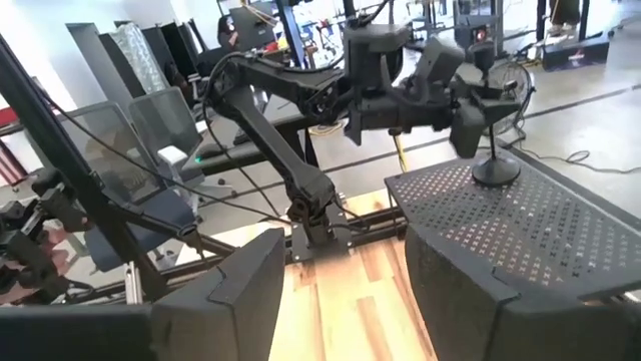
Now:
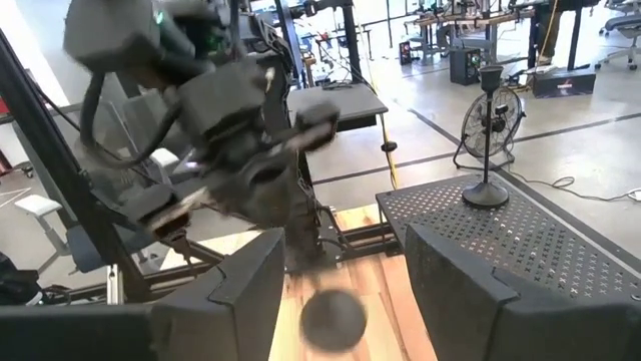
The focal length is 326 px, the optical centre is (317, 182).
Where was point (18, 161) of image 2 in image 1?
[33, 168]
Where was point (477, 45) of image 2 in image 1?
[482, 21]
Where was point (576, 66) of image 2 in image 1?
[588, 35]
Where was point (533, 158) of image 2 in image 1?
[545, 134]
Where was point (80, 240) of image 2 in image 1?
[97, 240]
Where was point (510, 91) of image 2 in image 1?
[518, 66]
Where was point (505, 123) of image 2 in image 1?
[514, 100]
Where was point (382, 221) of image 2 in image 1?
[392, 205]
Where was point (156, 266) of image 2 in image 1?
[172, 262]
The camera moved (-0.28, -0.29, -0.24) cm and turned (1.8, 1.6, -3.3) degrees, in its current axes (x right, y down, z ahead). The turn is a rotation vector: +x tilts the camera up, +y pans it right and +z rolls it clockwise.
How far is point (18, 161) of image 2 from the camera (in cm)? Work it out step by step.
Match in image 1: (33, 168)
Lens distortion: small
Without the rotation = (33, 168) rotated by (-1.8, -1.6, 3.3) degrees = (18, 161)
Shift in x = 18 - 18 = 0 px, too small to triangulate
Depth by eye ≈ 417.9 cm
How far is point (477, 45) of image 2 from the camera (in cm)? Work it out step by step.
Match in image 1: (482, 21)
Lens distortion: small
Without the rotation = (482, 21) rotated by (-1.8, -1.6, 3.3) degrees = (477, 45)
Shift in x = 477 - 477 = 0 px, too small to triangulate
Depth by eye ≈ 468.6 cm
